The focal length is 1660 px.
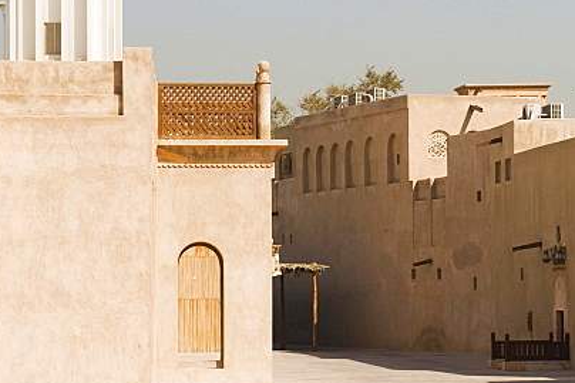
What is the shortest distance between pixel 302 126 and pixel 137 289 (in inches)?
1603

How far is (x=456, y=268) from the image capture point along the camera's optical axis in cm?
4964

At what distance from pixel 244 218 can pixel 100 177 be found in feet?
14.4

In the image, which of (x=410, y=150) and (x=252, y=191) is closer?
(x=252, y=191)

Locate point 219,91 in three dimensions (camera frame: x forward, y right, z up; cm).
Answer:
(2661, -107, 159)

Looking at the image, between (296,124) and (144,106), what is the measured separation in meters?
40.7

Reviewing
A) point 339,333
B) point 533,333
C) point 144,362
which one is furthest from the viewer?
point 339,333

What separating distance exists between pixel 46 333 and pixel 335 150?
38.2 meters

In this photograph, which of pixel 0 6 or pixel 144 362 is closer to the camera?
pixel 144 362

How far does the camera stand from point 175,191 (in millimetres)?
26708

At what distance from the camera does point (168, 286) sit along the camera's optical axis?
2684cm

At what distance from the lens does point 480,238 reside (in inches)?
1895

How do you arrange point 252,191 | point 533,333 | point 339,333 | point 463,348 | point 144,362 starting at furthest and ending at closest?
point 339,333, point 463,348, point 533,333, point 252,191, point 144,362

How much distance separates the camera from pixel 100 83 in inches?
910

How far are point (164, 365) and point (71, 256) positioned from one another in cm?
497

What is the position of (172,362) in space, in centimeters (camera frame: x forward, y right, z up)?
(2715, -184, -276)

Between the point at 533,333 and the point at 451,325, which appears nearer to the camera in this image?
the point at 533,333

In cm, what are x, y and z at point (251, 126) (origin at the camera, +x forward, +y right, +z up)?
(2652, -57, 104)

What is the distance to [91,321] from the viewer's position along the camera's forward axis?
22.6m

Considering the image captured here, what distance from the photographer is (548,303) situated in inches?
1543

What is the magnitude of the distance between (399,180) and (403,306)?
4155mm

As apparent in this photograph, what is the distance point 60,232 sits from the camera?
22.6 metres

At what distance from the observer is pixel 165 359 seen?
27186 mm
